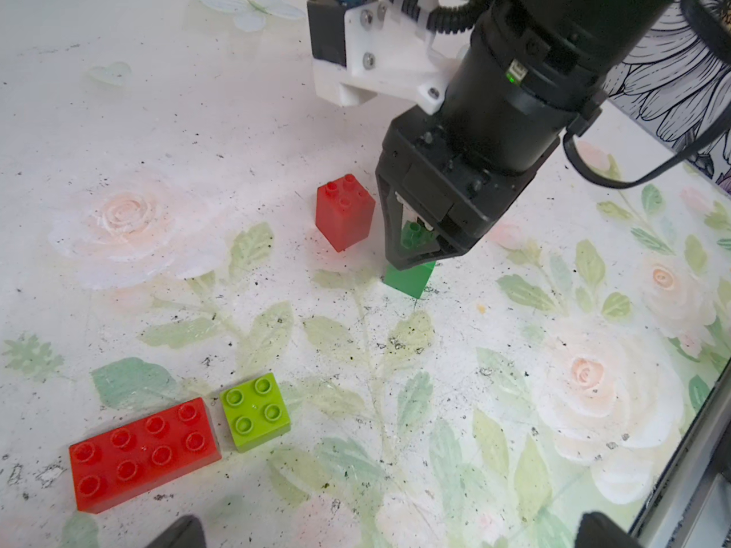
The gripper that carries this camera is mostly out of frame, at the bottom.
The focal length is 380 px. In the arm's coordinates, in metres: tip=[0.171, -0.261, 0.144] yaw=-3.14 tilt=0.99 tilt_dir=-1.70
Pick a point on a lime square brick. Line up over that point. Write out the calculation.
Lime square brick: at (254, 410)
Spot straight below the gripper: (347, 543)
Error right in the image: about -0.057 m
Error up in the image: about 0.062 m
Image right, in the arm's axes = (cos(yaw), sin(yaw)) = (cos(-3.14), sin(-3.14)) = (-1.000, -0.002)
Image up, in the arm's axes = (-sin(yaw), cos(yaw)) = (0.002, -1.000)
Move = error right * image right + error up * image up = -0.057 * (-1.000, -0.002) + 0.062 * (0.002, -1.000) = (0.057, -0.062) m
Target = tip + move = (0.171, -0.261) + (0.057, -0.062) = (0.228, -0.323) m
Length of the move = sqrt(0.057^2 + (-0.062)^2) = 0.084 m
Lined up to begin with (within 0.02 m)? 0.084 >= 0.02, so no
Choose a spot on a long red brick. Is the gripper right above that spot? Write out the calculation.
Long red brick: at (144, 452)
Spot straight below the gripper: (347, 543)
Error right in the image: about -0.107 m
Error up in the image: about 0.039 m
Image right, in the arm's axes = (cos(yaw), sin(yaw)) = (cos(-3.14), sin(-3.14)) = (-1.000, -0.002)
Image up, in the arm's axes = (-sin(yaw), cos(yaw)) = (0.002, -1.000)
Move = error right * image right + error up * image up = -0.107 * (-1.000, -0.002) + 0.039 * (0.002, -1.000) = (0.107, -0.039) m
Target = tip + move = (0.171, -0.261) + (0.107, -0.039) = (0.278, -0.300) m
Length of the move = sqrt(0.107^2 + (-0.039)^2) = 0.114 m
Lined up (within 0.02 m)? 0.114 >= 0.02, so no
